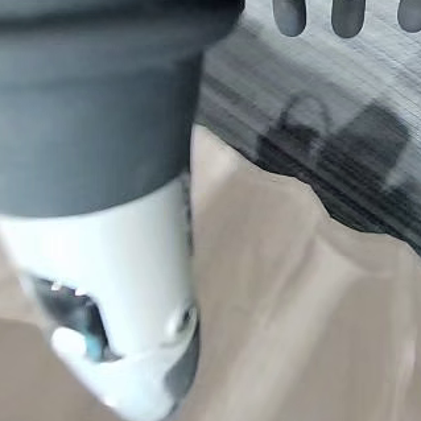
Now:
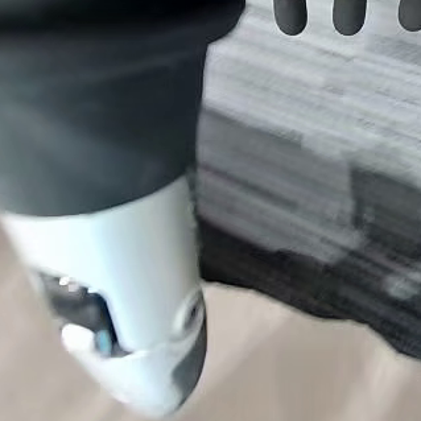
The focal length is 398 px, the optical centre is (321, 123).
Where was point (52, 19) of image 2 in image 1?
on the gripper
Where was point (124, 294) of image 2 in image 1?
on the gripper
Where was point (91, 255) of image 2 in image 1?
on the gripper
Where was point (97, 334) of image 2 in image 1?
on the gripper
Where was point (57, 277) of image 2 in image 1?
on the gripper
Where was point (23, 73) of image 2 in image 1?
on the gripper
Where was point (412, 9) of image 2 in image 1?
on the gripper
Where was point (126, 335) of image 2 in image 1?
on the gripper
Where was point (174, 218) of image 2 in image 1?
on the gripper
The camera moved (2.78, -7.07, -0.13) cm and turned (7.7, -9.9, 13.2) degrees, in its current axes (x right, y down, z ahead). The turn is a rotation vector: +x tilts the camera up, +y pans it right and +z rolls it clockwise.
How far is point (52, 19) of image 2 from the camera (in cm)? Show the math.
Same point in image 1: it moves with the camera, so can't triangulate
Depth by eye ≈ 4.8 cm
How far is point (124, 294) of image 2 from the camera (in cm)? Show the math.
Same point in image 1: it moves with the camera, so can't triangulate
Depth by eye ≈ 7.5 cm
